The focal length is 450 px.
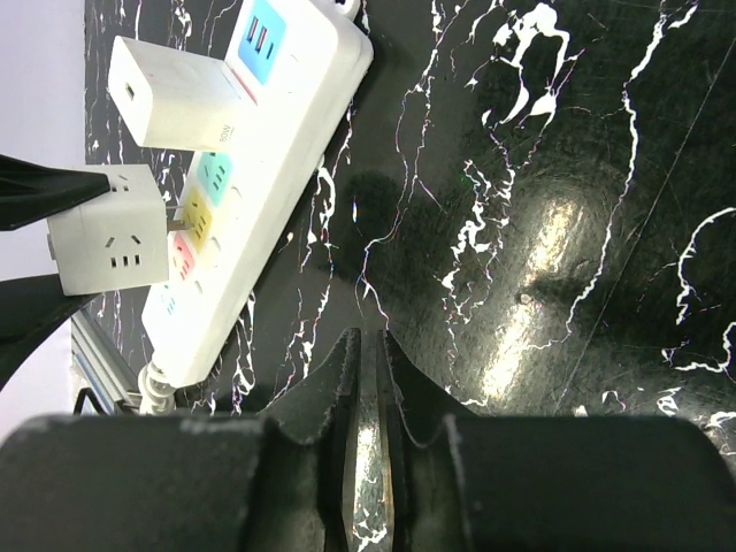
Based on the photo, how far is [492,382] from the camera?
196 millimetres

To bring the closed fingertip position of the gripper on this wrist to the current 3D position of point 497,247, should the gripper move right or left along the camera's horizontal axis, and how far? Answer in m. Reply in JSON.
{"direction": "right", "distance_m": 0.054}

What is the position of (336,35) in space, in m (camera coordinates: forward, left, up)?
(0.199, 0.016, 0.109)

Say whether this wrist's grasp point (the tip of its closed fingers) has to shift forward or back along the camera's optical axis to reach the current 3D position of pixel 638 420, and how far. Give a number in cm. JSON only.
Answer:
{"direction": "back", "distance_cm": 11.5}

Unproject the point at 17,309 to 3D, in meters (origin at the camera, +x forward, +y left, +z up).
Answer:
(0.249, 0.199, -0.016)

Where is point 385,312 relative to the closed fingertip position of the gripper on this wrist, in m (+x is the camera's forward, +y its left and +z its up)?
(0.085, -0.009, 0.003)

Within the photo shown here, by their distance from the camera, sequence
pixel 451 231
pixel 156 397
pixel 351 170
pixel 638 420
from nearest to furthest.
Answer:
pixel 638 420 < pixel 451 231 < pixel 351 170 < pixel 156 397

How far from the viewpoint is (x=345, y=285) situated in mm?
253

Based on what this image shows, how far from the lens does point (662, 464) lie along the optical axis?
3.2 cm

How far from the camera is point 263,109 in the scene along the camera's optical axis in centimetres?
23.5

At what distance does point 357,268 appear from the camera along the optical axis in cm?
24.5

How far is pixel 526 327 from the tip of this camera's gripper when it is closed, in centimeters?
7.2

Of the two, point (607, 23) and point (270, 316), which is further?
point (270, 316)

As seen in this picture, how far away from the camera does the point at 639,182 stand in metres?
0.15

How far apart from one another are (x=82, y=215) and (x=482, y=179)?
0.682 ft

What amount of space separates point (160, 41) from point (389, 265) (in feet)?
0.99

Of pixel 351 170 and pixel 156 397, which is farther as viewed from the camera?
pixel 156 397

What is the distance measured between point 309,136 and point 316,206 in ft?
0.14

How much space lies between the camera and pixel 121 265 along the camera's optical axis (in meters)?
0.27

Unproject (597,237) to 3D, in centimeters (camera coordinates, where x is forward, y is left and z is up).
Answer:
(16.0, -8.0, 1.5)

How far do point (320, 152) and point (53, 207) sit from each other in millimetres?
137

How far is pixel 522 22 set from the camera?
16.8 centimetres

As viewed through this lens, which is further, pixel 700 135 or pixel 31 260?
pixel 31 260

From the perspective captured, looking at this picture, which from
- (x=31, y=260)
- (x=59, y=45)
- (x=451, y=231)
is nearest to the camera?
(x=451, y=231)

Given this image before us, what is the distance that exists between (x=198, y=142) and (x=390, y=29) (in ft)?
0.36

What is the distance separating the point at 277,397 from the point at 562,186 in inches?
5.16

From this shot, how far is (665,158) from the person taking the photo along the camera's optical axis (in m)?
0.14
